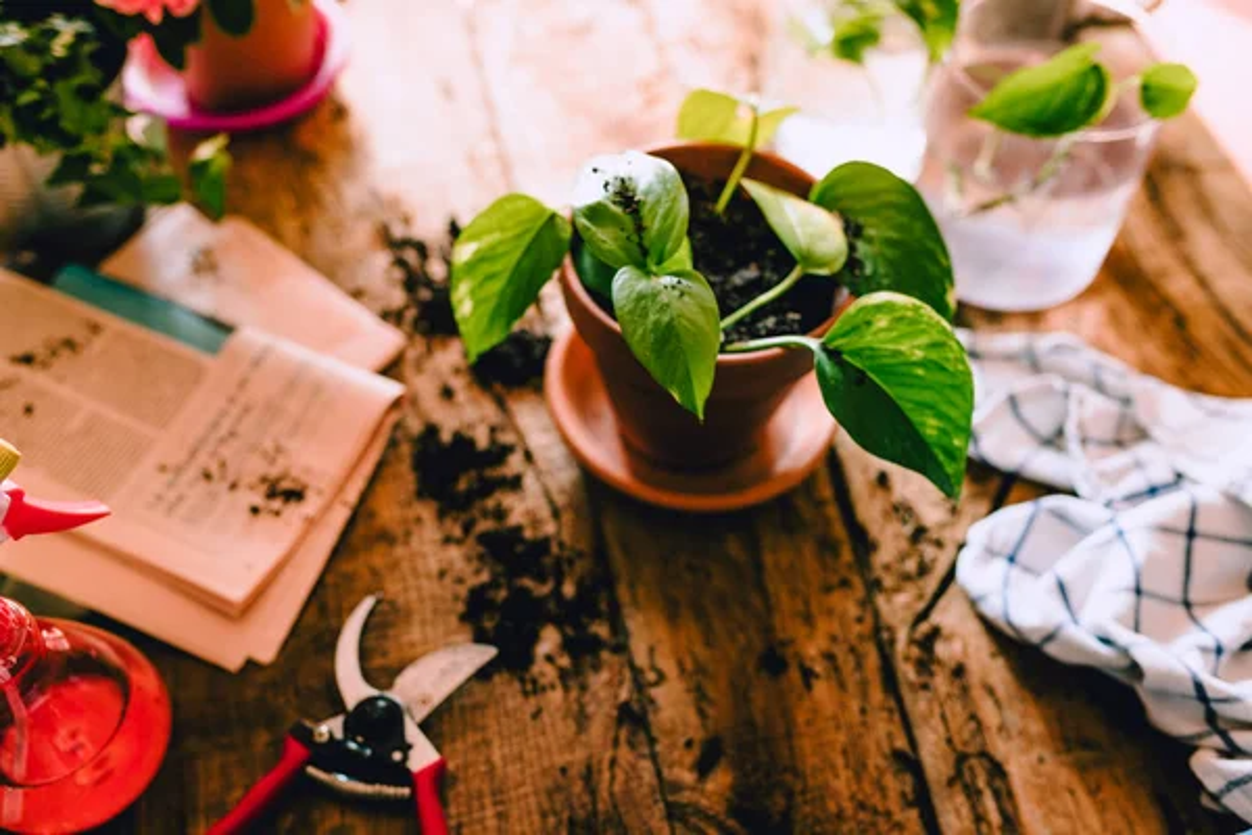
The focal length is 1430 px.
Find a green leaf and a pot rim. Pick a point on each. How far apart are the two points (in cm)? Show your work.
Green leaf: pixel (900, 385), depth ~ 58.6 cm
Pot rim: pixel (723, 358), depth ~ 63.0 cm
Gap across the image ~ 7.1 cm
Depth gap = 63.0 - 58.6 = 4.4 cm
Distance = sqrt(gap across the image**2 + depth gap**2) = sqrt(7.1**2 + 4.4**2) = 8.4 cm
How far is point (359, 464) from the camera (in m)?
0.779
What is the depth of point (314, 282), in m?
0.851
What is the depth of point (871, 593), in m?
0.742
